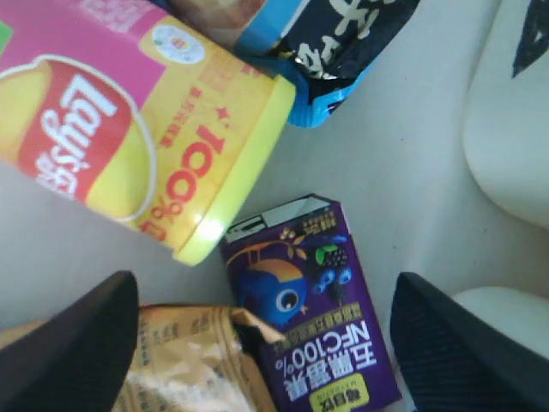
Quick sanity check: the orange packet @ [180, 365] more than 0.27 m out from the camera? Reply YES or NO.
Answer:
NO
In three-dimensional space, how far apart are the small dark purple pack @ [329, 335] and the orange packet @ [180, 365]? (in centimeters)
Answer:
5.7 cm
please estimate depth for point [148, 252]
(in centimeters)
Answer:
17.7 cm
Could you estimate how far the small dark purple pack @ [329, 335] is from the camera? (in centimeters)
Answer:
16.2 cm
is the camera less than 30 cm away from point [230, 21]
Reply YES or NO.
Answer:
YES
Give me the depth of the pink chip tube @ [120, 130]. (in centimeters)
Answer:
11.0 cm
